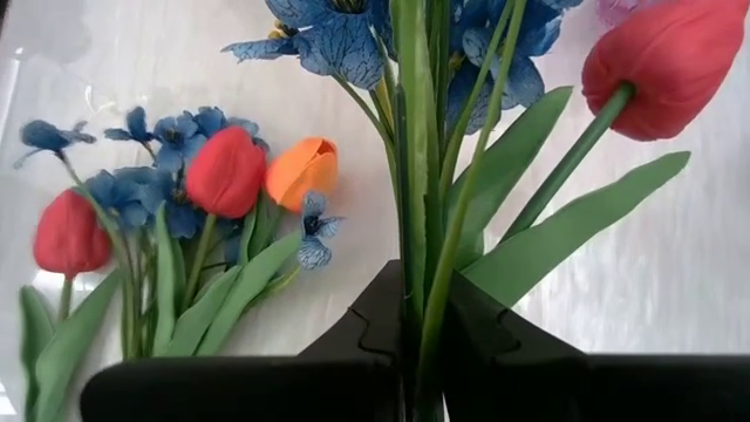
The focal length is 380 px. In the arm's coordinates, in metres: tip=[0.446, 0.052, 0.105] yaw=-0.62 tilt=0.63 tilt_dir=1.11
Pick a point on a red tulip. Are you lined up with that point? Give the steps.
Red tulip: pixel (72, 240)
Going straight down, the gripper lands at: (415, 277)
Offset right in the image ≈ -0.187 m
Offset up in the image ≈ 0.026 m
Image right, in the arm's axes = (cos(yaw), sin(yaw)) = (cos(-0.62), sin(-0.62)) = (0.814, -0.581)
Image up, in the arm's axes = (-sin(yaw), cos(yaw)) = (0.581, 0.814)
Move = offset right × image right + offset up × image up = -0.187 × (0.814, -0.581) + 0.026 × (0.581, 0.814) = (-0.137, 0.130) m
Goal = tip + move = (0.446, 0.052) + (-0.137, 0.130) = (0.309, 0.182) m
Distance to move = √((-0.137)² + 0.130²) = 0.189 m
Lined up (within 0.02 m)? 0.189 ≥ 0.02, so no
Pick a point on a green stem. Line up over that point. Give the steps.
Green stem: pixel (621, 97)
Going straight down, the gripper lands at: (415, 277)
Offset right in the image ≈ 0.061 m
Offset up in the image ≈ 0.049 m
Image right, in the arm's axes = (cos(yaw), sin(yaw)) = (cos(-0.62), sin(-0.62)) = (0.814, -0.581)
Image up, in the arm's axes = (-sin(yaw), cos(yaw)) = (0.581, 0.814)
Move = offset right × image right + offset up × image up = 0.061 × (0.814, -0.581) + 0.049 × (0.581, 0.814) = (0.078, 0.004) m
Goal = tip + move = (0.446, 0.052) + (0.078, 0.004) = (0.524, 0.056) m
Distance to move = √(0.078² + 0.004²) = 0.078 m
Already lined up (within 0.02 m)? 0.078 ≥ 0.02, so no
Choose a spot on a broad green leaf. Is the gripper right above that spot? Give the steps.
Broad green leaf: pixel (63, 353)
Going straight down, the gripper lands at: (415, 277)
Offset right in the image ≈ -0.194 m
Offset up in the image ≈ -0.033 m
Image right, in the arm's axes = (cos(yaw), sin(yaw)) = (cos(-0.62), sin(-0.62)) = (0.814, -0.581)
Image up, in the arm's axes = (-sin(yaw), cos(yaw)) = (0.581, 0.814)
Move = offset right × image right + offset up × image up = -0.194 × (0.814, -0.581) + (-0.033) × (0.581, 0.814) = (-0.177, 0.086) m
Goal = tip + move = (0.446, 0.052) + (-0.177, 0.086) = (0.269, 0.138) m
Distance to move = √((-0.177)² + 0.086²) = 0.197 m
Lined up (within 0.02 m)? 0.197 ≥ 0.02, so no
